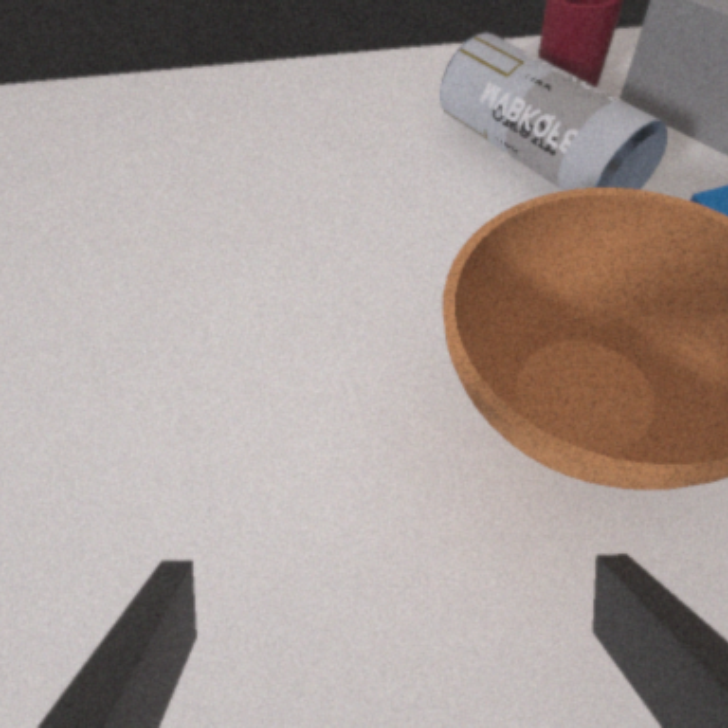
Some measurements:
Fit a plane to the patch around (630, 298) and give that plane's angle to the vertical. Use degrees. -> 34 degrees
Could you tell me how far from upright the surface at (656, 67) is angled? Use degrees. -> 0 degrees
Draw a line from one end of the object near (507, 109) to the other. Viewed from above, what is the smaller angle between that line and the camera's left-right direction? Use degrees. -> 54 degrees
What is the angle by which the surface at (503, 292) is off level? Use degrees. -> 61 degrees
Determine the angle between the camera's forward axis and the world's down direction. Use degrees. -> 34 degrees
